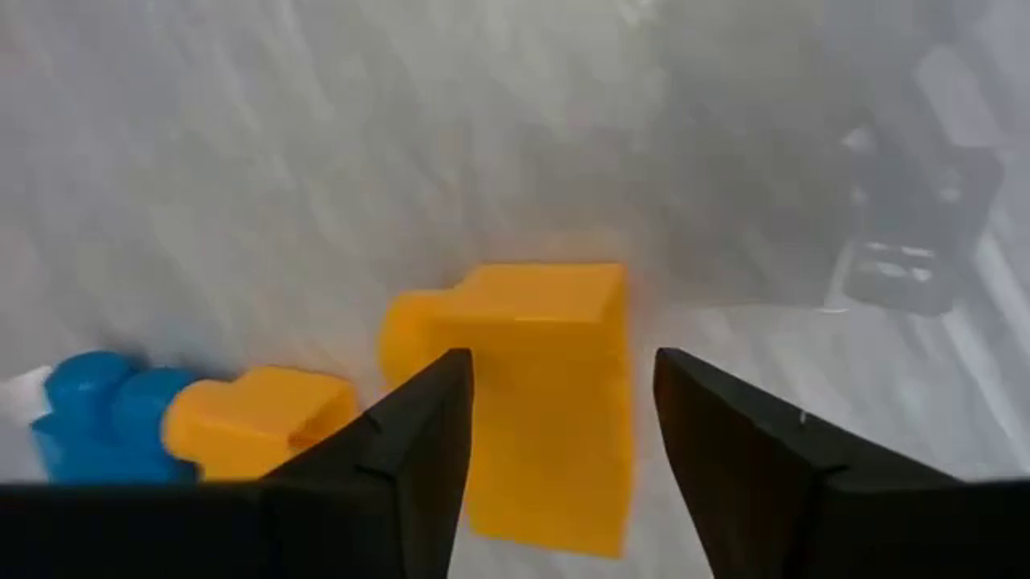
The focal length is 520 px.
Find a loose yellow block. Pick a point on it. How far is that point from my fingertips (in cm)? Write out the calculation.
Where the fingertips would meet: at (564, 375), depth ≈ 10.9 cm
Loose yellow block: at (547, 404), depth ≈ 11.5 cm
Ahead = object depth - fingertip depth = 11.5 - 10.9 = 0.6 cm
Right of the fingertips ≈ -0.3 cm
Down from the fingertips ≈ 0.7 cm
Total distance = √(ahead² + right² + down²) = √(0.6² + (-0.3)² + 0.7²) = 1.0 cm
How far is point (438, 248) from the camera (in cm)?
14.4
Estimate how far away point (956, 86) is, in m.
0.10
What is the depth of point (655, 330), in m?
0.13
